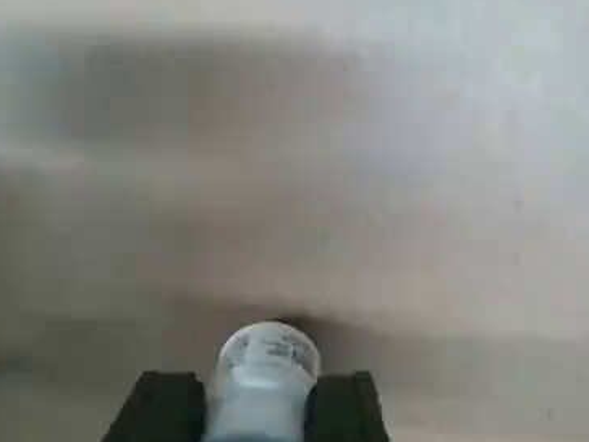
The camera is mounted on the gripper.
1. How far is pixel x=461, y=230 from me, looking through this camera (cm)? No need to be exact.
~19 cm
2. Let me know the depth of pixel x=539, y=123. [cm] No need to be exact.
~19 cm
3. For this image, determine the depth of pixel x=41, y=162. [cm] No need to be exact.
~19 cm
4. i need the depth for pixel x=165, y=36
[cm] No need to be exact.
~18 cm
